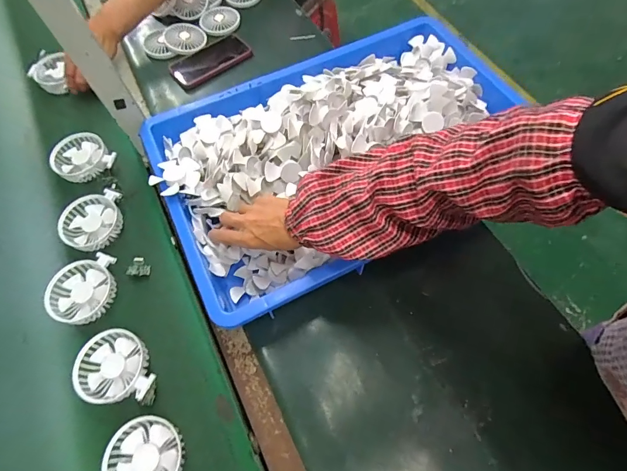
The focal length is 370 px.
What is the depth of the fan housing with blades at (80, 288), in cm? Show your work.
Edges: (45, 289), (117, 289)
Real span ≈ 10.4 cm
Span in the image = 117 - 45 = 72 px
Distance from the camera = focal length · real span / span in the image = 370 · 10.4 / 72 = 53.4 cm
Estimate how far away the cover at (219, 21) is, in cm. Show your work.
Edges: (198, 21), (240, 21)
Real span ≈ 9.3 cm
Span in the image = 240 - 198 = 42 px
Distance from the camera = focal length · real span / span in the image = 370 · 9.3 / 42 = 81.9 cm
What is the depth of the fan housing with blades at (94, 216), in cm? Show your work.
Edges: (57, 221), (123, 221)
Real span ≈ 10.5 cm
Span in the image = 123 - 57 = 66 px
Distance from the camera = focal length · real span / span in the image = 370 · 10.5 / 66 = 58.9 cm
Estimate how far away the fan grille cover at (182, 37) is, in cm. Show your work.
Edges: (163, 39), (207, 39)
Real span ≈ 9.3 cm
Span in the image = 207 - 163 = 44 px
Distance from the camera = focal length · real span / span in the image = 370 · 9.3 / 44 = 78.2 cm
